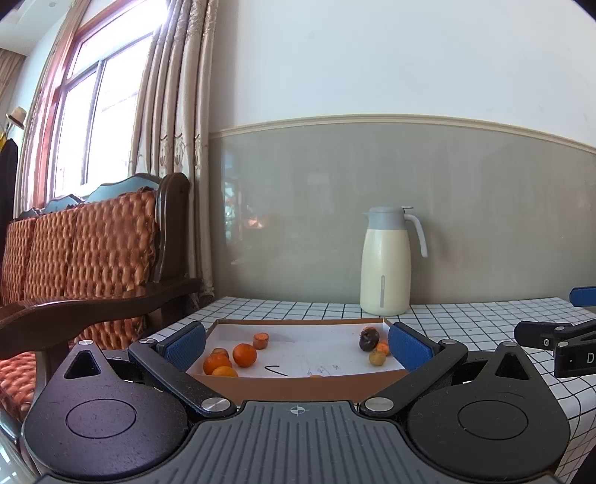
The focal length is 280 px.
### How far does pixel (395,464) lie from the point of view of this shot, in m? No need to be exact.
0.04 meters

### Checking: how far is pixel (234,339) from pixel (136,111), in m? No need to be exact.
0.93 meters

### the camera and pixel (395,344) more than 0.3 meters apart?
No

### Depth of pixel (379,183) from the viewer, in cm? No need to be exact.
78 centimeters

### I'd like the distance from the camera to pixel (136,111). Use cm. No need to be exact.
83 centimeters

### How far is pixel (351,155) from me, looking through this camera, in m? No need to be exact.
0.79 meters

